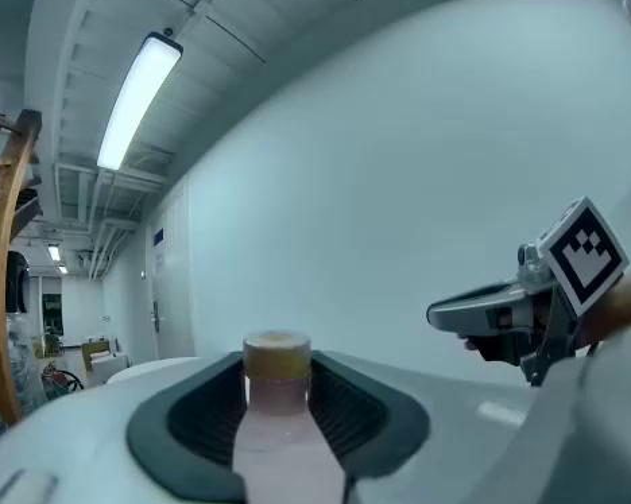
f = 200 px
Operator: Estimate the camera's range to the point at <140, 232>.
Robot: Roughly 191 cm.
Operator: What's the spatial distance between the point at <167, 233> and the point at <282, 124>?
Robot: Roughly 135 cm.
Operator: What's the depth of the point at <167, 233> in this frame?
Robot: Roughly 147 cm.
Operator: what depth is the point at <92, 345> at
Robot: Roughly 226 cm.
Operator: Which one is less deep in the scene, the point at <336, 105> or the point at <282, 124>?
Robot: The point at <336, 105>.
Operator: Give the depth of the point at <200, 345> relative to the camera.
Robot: Roughly 114 cm.
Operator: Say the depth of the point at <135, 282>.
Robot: Roughly 196 cm.
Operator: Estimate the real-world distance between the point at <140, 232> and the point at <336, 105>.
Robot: Roughly 252 cm.
